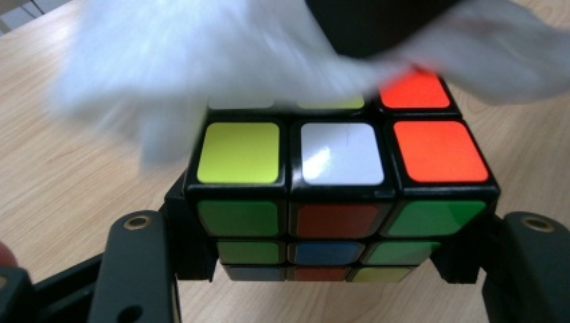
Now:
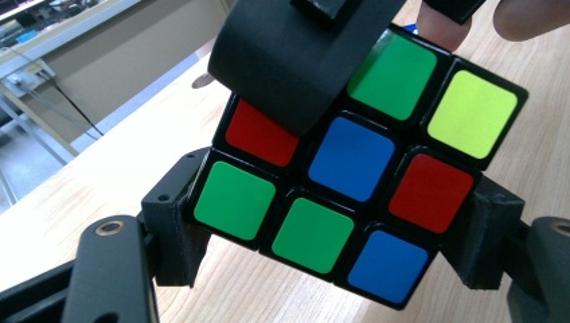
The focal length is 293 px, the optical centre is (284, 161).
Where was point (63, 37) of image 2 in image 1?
out of view
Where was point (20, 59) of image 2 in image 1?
out of view
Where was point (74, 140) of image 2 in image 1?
[4, 13]
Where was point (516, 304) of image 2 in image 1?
on the gripper
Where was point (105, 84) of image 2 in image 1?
out of view
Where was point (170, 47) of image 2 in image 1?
out of view
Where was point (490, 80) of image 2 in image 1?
moved
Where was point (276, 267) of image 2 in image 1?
hidden
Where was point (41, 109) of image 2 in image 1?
out of view
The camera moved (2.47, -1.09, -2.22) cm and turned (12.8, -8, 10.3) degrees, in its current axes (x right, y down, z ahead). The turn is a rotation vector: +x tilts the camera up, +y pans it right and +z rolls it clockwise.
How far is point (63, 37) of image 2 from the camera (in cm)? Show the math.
In image 1: out of view, so can't triangulate
Depth ~ 124.1 cm
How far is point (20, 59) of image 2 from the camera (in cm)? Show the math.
In image 1: out of view, so can't triangulate
Depth ~ 115.0 cm
